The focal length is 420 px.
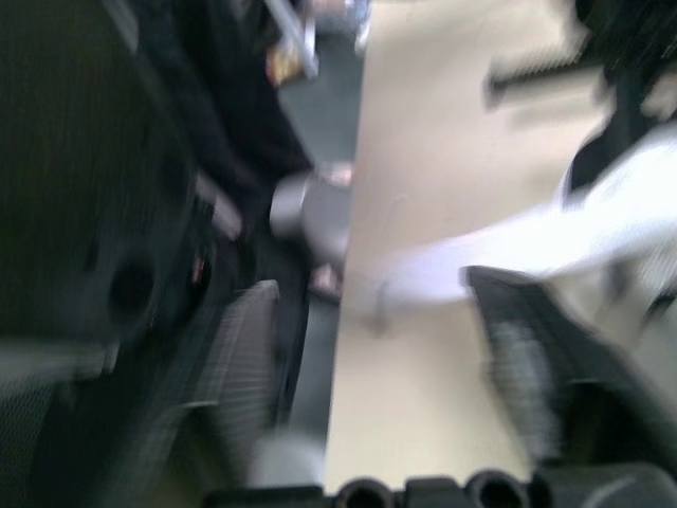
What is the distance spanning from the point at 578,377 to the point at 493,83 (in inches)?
5.99

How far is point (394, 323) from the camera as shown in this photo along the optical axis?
0.189 m

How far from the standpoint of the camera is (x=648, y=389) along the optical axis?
6.3cm

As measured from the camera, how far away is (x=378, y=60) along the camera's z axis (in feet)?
0.918

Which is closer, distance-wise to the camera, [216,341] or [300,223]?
[216,341]

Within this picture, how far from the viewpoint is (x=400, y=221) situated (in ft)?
0.705

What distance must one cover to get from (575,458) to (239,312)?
6.5cm

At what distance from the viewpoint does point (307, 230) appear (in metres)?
0.439

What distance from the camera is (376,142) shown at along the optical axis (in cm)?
24.6

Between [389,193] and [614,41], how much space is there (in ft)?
0.377

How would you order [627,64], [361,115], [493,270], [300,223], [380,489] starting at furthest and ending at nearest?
1. [300,223]
2. [361,115]
3. [627,64]
4. [493,270]
5. [380,489]

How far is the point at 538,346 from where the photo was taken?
0.070 metres

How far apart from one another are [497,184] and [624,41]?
0.076 metres

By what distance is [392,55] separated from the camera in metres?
0.277

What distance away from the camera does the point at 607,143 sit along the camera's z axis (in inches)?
5.71

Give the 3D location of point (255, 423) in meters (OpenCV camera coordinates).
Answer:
(-0.016, 0.032, 0.078)

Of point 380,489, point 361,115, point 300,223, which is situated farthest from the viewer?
point 300,223

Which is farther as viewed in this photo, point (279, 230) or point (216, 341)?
point (279, 230)

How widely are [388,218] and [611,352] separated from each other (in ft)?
0.517

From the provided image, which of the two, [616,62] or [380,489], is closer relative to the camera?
[380,489]

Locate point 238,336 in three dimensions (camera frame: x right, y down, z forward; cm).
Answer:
(-1.9, 1.5, 7.7)

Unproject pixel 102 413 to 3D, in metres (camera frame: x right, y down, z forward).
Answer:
(-0.039, 0.026, 0.066)

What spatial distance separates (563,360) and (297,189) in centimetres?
40.4
